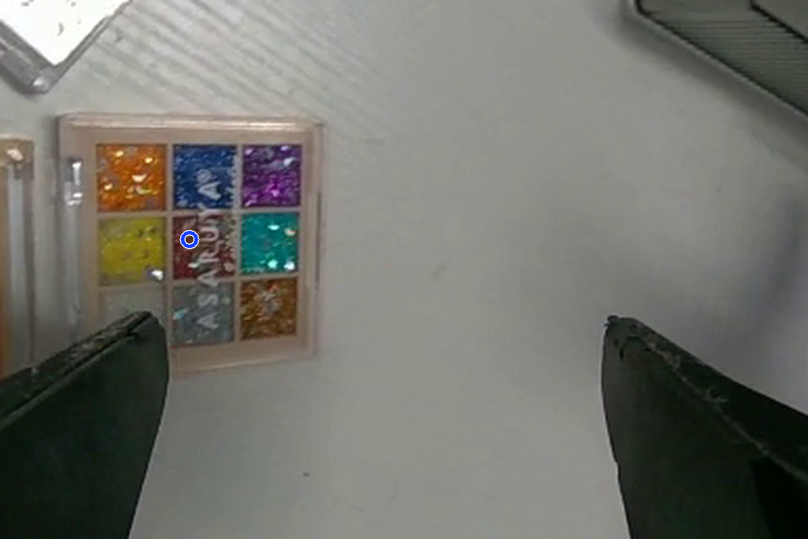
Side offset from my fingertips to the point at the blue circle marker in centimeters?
left: 5.5

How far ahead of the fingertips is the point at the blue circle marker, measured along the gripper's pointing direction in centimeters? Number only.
5.9

